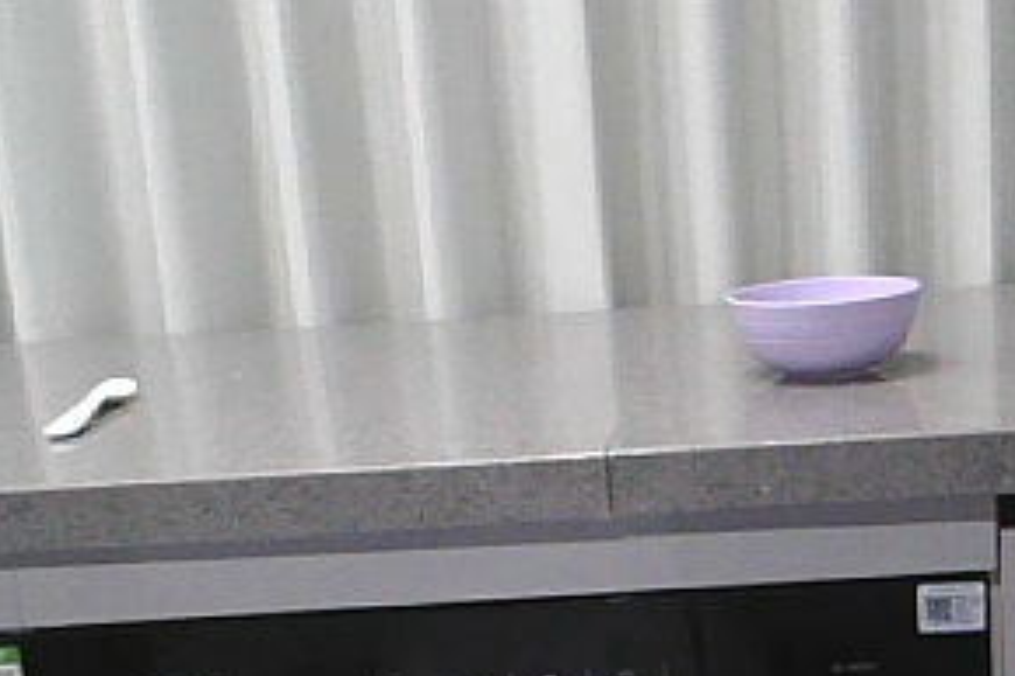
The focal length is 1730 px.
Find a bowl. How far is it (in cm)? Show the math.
Location: (831, 323)
Opposite edges: (740, 327), (908, 327)
Size in the image = 908 - 740 = 168 px
Real size ≈ 11.1 cm
Depth = focal length · real size / size in the image = 1730 · 11.1 / 168 = 114.3 cm
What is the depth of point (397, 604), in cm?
103.5
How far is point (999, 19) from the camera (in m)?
1.53
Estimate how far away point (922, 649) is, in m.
1.03
